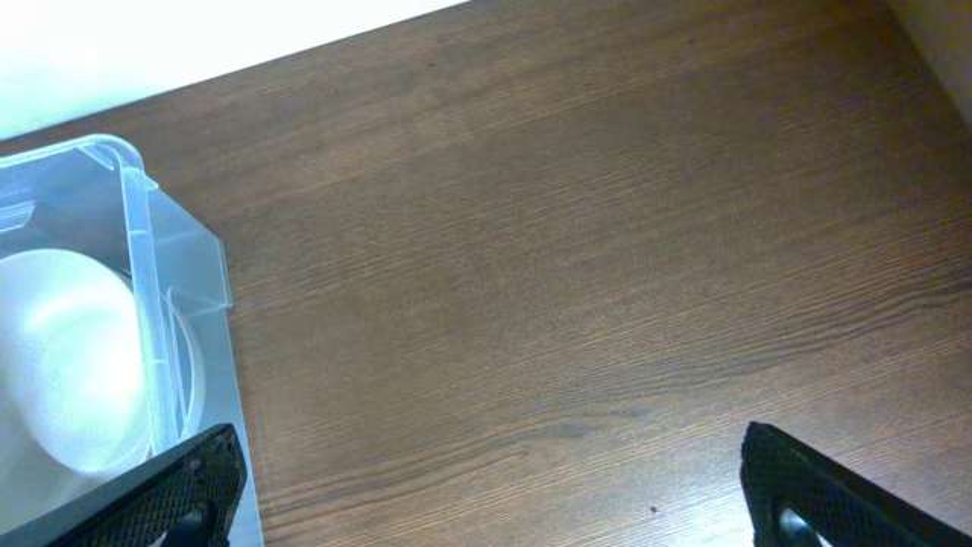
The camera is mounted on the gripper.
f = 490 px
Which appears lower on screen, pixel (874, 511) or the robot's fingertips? Pixel (874, 511).
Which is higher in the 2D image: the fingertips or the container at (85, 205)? The container at (85, 205).
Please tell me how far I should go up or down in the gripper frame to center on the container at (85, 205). Down: 3.0 centimeters.
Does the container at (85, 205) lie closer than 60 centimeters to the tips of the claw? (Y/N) Y.
